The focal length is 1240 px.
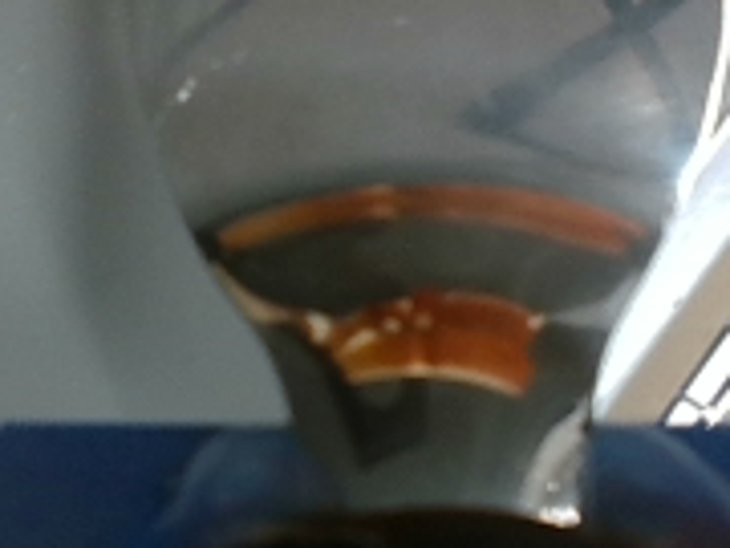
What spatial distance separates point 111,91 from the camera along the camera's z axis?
152 millimetres

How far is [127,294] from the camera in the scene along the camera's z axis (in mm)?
147

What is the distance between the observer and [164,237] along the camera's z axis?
0.148 m

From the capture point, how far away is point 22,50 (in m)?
0.153

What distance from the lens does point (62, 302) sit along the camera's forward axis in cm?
14.7

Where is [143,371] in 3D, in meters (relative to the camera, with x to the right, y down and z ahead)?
(-0.026, 0.012, 0.145)

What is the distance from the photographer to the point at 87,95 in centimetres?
15.2

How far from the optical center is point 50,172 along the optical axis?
15.0cm

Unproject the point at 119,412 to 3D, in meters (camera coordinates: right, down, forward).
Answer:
(-0.029, 0.016, 0.145)

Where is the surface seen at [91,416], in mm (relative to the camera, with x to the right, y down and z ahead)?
(-32, 17, 145)

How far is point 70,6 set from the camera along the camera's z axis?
0.154 metres

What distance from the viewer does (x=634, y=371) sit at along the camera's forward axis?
0.147 m

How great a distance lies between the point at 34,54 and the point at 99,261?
0.028 meters
